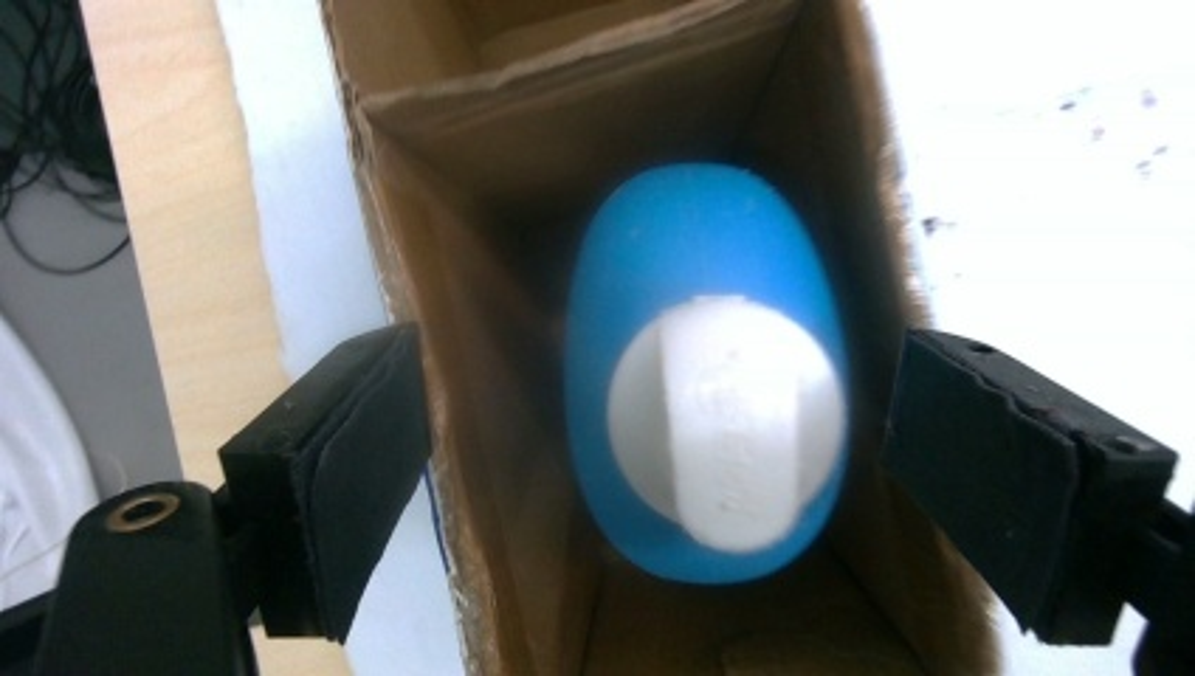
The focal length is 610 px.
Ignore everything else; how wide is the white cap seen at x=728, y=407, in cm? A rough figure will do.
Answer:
Probably around 3 centimetres.
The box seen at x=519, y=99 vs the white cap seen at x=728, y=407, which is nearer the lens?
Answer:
The white cap is in front.
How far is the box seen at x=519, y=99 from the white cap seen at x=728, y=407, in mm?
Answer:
Somewhere around 84 millimetres.
